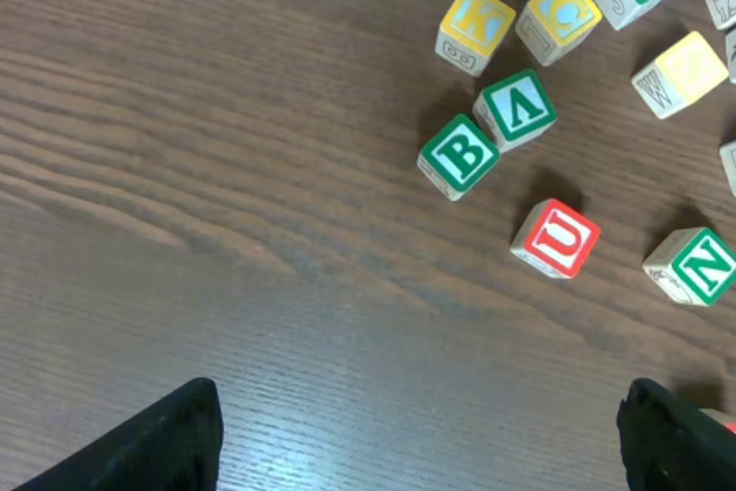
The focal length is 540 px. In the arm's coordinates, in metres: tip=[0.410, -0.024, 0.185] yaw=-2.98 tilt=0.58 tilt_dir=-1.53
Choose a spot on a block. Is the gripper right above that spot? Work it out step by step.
Block: pixel (476, 22)
Where the gripper would land: (386, 327)
Error right in the image: about 0.043 m
Error up in the image: about 0.156 m
Image right, in the arm's axes = (cos(yaw), sin(yaw)) = (cos(-2.98), sin(-2.98)) = (-0.987, -0.161)
Image up, in the arm's axes = (-sin(yaw), cos(yaw)) = (0.161, -0.987)
Move = error right * image right + error up * image up = 0.043 * (-0.987, -0.161) + 0.156 * (0.161, -0.987) = (-0.017, -0.161) m
Target = tip + move = (0.410, -0.024) + (-0.017, -0.161) = (0.393, -0.185) m
Length of the move = sqrt((-0.017)^2 + (-0.161)^2) = 0.162 m
Lined up (within 0.02 m)? 0.162 >= 0.02, so no
